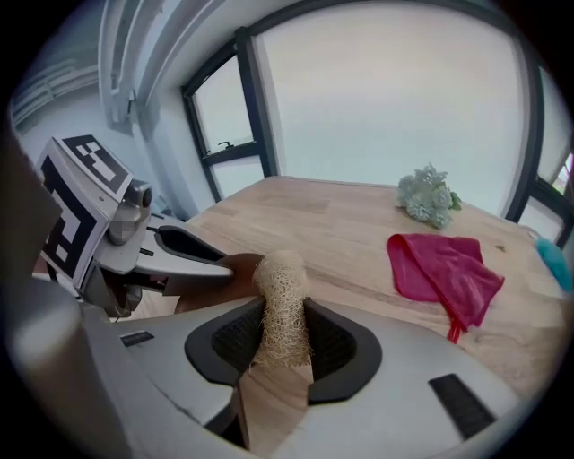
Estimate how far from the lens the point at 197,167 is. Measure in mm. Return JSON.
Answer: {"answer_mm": 1224}
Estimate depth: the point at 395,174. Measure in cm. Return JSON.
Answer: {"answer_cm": 58.5}
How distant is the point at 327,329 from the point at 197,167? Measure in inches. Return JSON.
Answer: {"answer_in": 66.1}
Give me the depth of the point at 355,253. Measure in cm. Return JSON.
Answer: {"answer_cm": 18.8}
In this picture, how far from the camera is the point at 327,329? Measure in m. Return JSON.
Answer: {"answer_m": 0.071}
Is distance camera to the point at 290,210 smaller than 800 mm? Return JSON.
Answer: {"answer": true}
